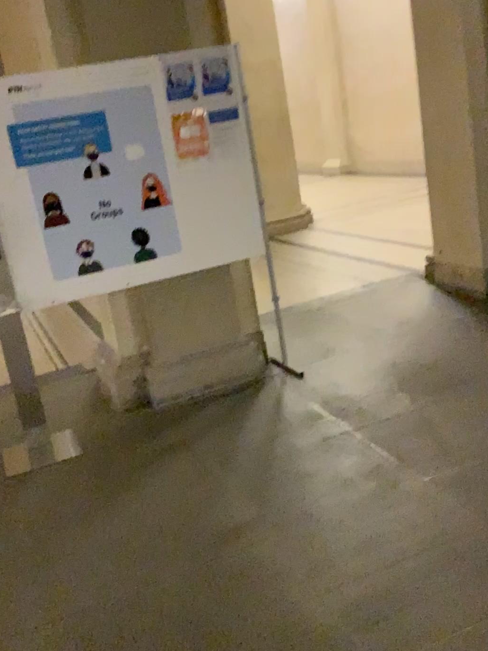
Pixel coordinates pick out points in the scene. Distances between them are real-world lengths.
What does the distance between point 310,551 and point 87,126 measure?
96.8 inches

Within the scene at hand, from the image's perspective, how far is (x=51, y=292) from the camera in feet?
13.2

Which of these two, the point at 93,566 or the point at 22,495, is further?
the point at 22,495

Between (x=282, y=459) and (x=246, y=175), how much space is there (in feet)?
5.70

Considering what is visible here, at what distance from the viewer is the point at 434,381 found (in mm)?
4091

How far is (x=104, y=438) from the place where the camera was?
13.5 ft

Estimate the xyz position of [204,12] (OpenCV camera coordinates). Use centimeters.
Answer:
(-23, -180, 428)

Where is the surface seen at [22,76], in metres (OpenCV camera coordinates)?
(-1.13, -1.28, 3.80)

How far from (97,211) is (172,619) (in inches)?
89.7

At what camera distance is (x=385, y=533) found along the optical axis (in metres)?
2.80

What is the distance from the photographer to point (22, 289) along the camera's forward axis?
3959 mm

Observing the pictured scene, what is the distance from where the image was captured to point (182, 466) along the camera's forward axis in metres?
3.63

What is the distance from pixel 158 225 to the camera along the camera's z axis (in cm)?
422

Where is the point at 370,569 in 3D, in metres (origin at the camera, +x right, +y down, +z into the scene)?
(0.43, 0.84, 2.61)

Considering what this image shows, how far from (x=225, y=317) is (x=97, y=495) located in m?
1.48

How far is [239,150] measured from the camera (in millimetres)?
4328

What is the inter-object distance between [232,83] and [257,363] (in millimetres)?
1676

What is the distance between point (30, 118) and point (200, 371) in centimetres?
172

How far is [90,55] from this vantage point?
3944 millimetres
